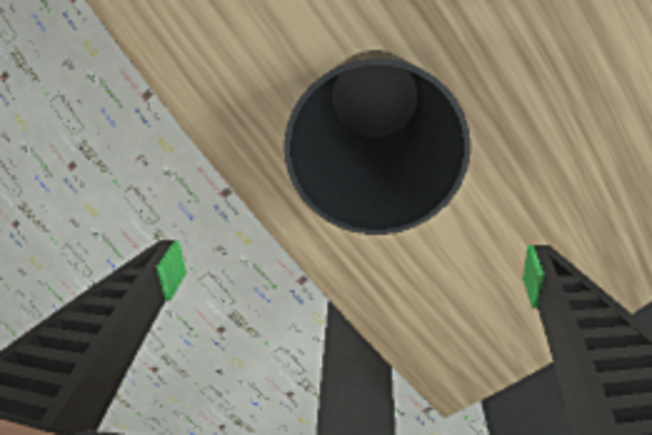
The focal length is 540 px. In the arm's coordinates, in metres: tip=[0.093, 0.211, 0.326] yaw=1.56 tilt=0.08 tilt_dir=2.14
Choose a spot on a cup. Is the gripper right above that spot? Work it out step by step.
Cup: pixel (375, 146)
Spot straight below the gripper: (360, 82)
Gap right in the image ≈ 0.009 m
Gap up in the image ≈ -0.041 m
Image right, in the arm's axes = (cos(yaw), sin(yaw)) = (cos(1.56), sin(1.56)) = (0.011, 1.000)
Image up, in the arm's axes = (-sin(yaw), cos(yaw)) = (-1.000, 0.011)
Move = gap right × image right + gap up × image up = 0.009 × (0.011, 1.000) + (-0.041) × (-1.000, 0.011) = (0.041, 0.009) m
Goal = tip + move = (0.093, 0.211) + (0.041, 0.009) = (0.134, 0.220) m
Distance to move = √(0.041² + 0.009²) = 0.042 m
Lined up (within 0.02 m)? 0.042 ≥ 0.02, so no
